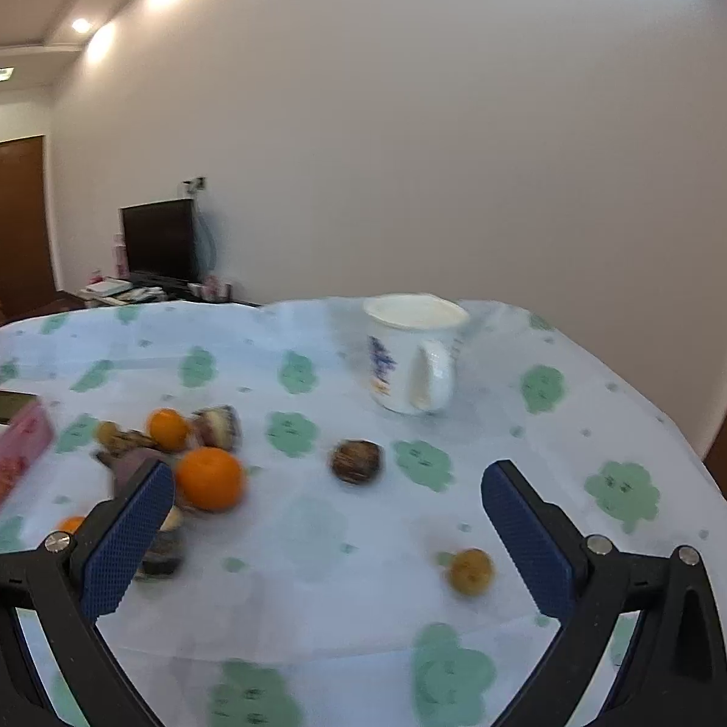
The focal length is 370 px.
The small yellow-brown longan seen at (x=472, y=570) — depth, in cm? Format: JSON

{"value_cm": 17.2}

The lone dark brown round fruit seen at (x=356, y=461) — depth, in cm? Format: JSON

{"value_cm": 26.6}

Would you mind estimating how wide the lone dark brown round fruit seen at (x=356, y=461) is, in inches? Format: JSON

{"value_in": 1.6}

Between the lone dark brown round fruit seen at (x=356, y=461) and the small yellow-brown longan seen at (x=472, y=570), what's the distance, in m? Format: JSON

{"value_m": 0.119}

